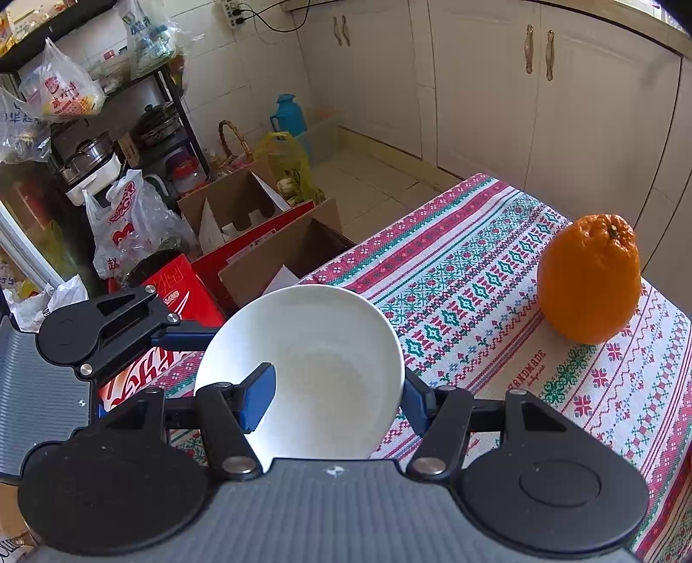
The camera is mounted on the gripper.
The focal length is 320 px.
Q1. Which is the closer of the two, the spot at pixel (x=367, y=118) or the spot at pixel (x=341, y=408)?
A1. The spot at pixel (x=341, y=408)

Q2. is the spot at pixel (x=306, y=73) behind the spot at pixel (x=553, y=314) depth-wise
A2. Yes

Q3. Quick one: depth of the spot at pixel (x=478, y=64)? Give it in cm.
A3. ~67.9 cm

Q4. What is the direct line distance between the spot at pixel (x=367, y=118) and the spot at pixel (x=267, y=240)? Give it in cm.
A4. ~99.4 cm

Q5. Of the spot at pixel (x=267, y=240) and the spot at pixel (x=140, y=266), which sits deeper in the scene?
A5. The spot at pixel (x=140, y=266)

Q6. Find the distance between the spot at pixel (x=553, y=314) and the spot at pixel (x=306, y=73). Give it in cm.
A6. ~169.2 cm

